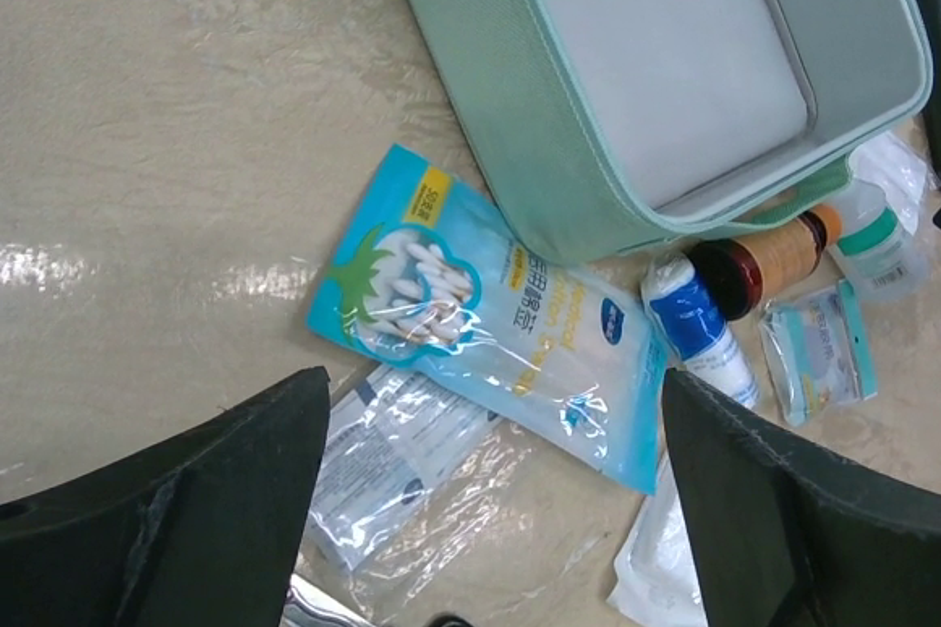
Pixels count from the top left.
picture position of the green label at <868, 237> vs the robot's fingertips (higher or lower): higher
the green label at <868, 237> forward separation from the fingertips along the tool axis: 18.7 cm
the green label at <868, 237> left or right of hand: right
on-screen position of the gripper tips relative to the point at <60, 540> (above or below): above
